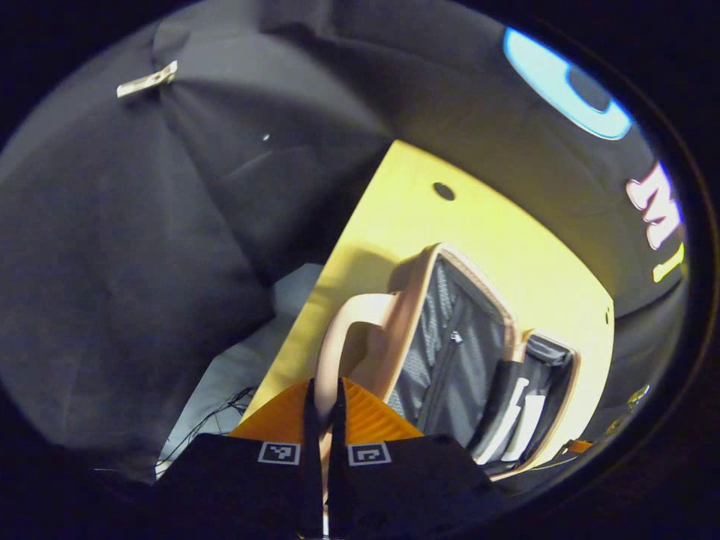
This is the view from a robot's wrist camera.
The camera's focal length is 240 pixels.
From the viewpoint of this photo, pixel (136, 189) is 24.0 cm away.
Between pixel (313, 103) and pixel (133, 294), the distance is 57.0 cm.
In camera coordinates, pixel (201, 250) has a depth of 42.9 cm.
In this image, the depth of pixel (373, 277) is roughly 33.6 cm.
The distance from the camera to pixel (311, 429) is 7.8 cm.
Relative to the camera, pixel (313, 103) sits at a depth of 36.2 cm.
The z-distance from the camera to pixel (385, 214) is 39.6 cm.
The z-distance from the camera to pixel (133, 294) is 31.5 cm.
